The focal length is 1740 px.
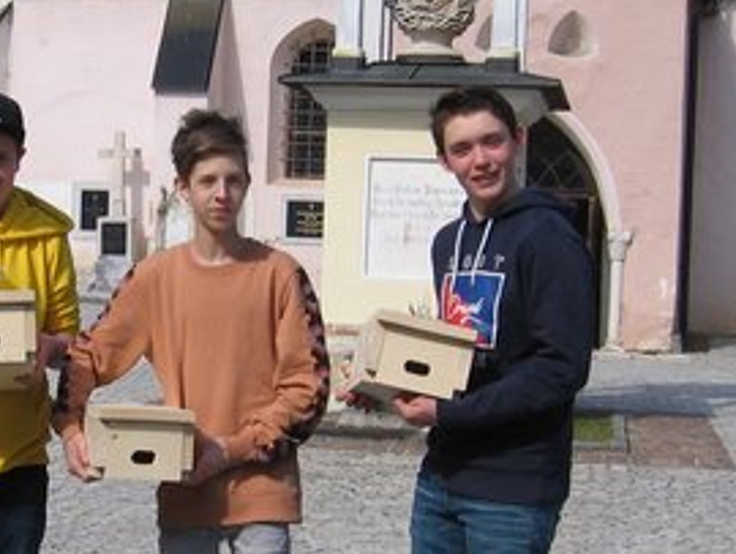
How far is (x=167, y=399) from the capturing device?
4.63 metres

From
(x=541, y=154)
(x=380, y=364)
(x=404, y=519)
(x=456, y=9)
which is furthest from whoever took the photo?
(x=541, y=154)

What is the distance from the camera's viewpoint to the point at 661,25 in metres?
23.2

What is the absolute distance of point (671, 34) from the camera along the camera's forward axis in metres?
23.2

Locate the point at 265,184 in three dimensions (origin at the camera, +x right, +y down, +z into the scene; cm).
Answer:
(-152, -138, 2598)

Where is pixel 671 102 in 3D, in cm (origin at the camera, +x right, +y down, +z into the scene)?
(391, -225, 2320)

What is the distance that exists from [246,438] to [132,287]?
1.75 ft

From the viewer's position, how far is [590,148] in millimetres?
23359

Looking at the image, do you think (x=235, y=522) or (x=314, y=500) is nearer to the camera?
(x=235, y=522)

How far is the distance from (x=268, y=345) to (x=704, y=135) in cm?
2114

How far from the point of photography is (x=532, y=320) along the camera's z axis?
4535mm

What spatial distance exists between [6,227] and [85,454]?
73 centimetres

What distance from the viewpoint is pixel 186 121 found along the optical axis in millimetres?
4646

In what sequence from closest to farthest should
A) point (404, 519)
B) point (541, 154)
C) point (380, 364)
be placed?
point (380, 364), point (404, 519), point (541, 154)

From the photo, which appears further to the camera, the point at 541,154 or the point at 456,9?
the point at 541,154

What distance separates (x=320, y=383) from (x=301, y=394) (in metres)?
0.07

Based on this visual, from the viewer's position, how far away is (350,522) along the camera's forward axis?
962 centimetres

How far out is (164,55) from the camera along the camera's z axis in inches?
977

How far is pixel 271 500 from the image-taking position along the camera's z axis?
458 cm

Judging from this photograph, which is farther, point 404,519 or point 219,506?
point 404,519

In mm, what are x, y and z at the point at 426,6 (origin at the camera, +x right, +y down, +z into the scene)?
(430, -2014, 13198)

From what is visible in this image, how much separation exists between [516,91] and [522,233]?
811 centimetres

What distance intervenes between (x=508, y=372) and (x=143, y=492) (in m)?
5.89
